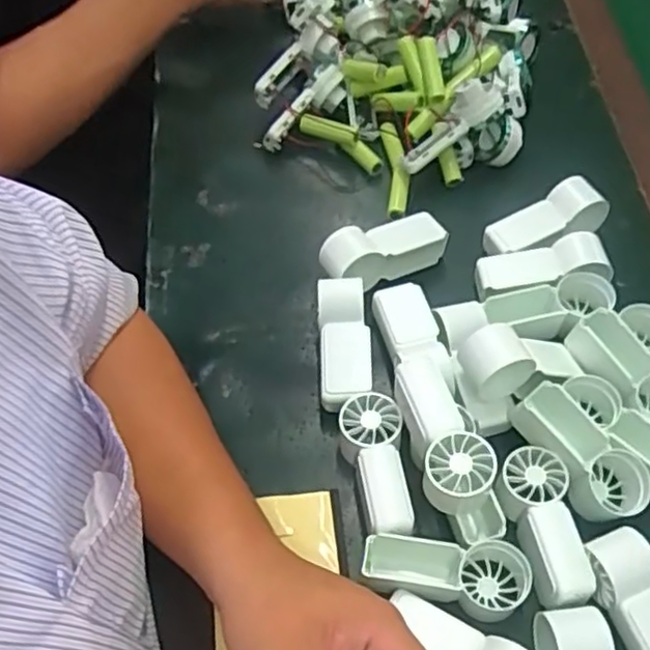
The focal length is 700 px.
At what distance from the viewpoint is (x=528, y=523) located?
392 mm

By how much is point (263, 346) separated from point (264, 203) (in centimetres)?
14.0

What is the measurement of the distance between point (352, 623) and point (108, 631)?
0.360ft

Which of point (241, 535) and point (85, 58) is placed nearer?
point (241, 535)

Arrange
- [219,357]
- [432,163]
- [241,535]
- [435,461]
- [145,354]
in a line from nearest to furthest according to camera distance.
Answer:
[241,535], [435,461], [145,354], [219,357], [432,163]

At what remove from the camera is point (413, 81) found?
0.603 metres

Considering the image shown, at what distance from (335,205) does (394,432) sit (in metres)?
0.229

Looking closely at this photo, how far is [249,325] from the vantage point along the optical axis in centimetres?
52.1

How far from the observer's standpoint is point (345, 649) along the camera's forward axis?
0.983ft

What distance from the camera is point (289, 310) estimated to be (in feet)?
1.726

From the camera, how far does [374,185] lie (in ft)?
1.969

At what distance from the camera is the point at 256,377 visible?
491 millimetres

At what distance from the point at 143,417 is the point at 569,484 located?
251mm

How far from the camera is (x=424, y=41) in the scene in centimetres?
59.4

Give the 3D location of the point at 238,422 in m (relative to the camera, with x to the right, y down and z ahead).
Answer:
(-0.057, 0.068, 0.472)

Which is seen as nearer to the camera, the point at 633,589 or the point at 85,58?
the point at 633,589

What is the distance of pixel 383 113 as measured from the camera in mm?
614

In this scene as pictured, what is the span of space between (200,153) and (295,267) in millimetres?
164

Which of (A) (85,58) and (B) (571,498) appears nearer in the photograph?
(B) (571,498)

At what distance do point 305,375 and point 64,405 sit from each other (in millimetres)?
199

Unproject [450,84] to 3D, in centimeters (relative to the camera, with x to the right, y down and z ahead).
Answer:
(10.1, -18.6, 58.7)

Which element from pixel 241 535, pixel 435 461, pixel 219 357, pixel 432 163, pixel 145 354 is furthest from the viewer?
pixel 432 163

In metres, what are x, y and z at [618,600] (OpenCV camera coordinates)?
(0.162, 0.152, 0.361)
